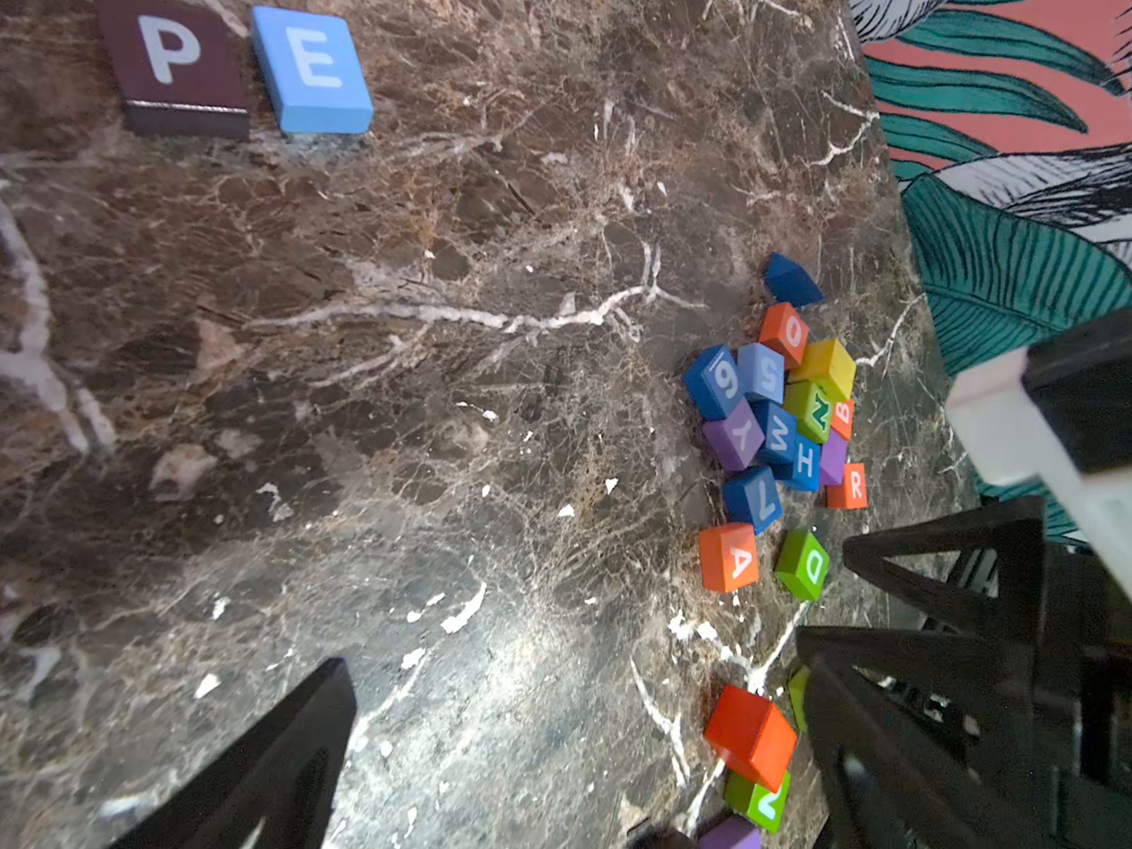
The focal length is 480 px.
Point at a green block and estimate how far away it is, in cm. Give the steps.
Location: (755, 803)
Edge pixels: (726, 790), (784, 803)
Span in the image = √((784 - 726)² + (803 - 790)²) = 59 px
Actual span ≈ 3.1 cm
Distance from the camera = focal length · actual span / span in the image = 480 · 3.1 / 59 = 25.2 cm
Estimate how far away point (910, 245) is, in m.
0.487
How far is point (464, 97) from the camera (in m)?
0.205
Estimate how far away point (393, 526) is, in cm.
17.1
